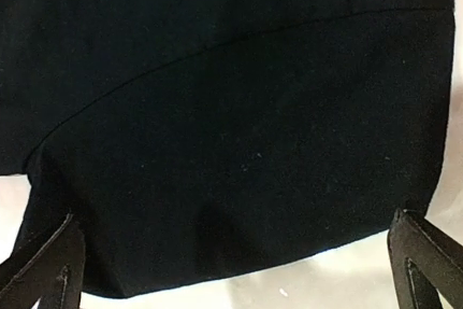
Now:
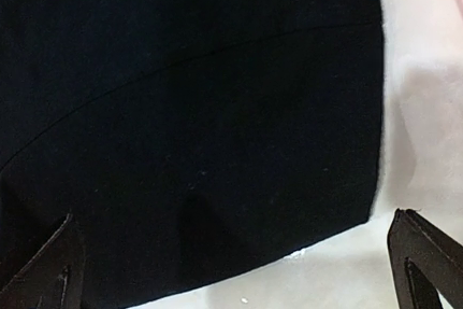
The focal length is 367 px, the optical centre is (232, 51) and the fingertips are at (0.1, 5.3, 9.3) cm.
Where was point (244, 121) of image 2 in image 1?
[307, 102]
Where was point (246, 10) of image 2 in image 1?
out of view
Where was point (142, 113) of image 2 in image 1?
[200, 88]
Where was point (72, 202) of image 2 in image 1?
[116, 176]
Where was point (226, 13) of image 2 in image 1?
out of view
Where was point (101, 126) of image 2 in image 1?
[155, 99]
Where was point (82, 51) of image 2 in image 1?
[142, 21]
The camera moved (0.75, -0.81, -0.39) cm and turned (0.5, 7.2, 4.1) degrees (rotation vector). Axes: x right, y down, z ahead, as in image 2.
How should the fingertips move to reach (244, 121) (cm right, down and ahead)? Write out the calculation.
Match in image 1: (307, 102)
Lens distortion: small
With the camera's turn undone = (307, 102) rotated by (-0.5, -7.2, -4.1) degrees = (263, 101)
Disparity in y = 101 − 121 = -20 px
Pixels from centre = 101 − 51 = 50 px
Depth = (focal length × move down − pixels from centre × move ahead) / disparity = (367 × (-0.81) − 50 × (-0.39)) / (-20) = (-297.27 − (-19.5)) / (-20) = -277.77 / (-20) = 13.9 cm
Right of the camera = (x − centre x) × depth / focal length = (244 − 232) × 13.9 / 367 = 0.5 cm
Down from the camera = (y − centre y) × depth / focal length = (121 − 51) × 13.9 / 367 = 2.7 cm
Offset = (right, down, depth) − fingertips = (0.5, 2.7, 13.9) − (0.1, 5.3, 9.3) = (0.4, -2.6, 4.6) cm
Between the fingers? no
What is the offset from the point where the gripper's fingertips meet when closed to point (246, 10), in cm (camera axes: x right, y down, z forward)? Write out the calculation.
Match in image 1: out of view, so can't triangulate
Depth by eye ≈ 13.9 cm
Right of the camera = (x − centre x) × depth / focal length = (246 − 232) × 13.9 / 367 = 0.5 cm
Down from the camera = (y − centre y) × depth / focal length = (10 − 51) × 13.9 / 367 = -1.6 cm
Offset = (right, down, depth) − fingertips = (0.5, -1.6, 13.9) − (0.1, 5.3, 9.3) = (0.4, -6.9, 4.6) cm
Between the fingers? no
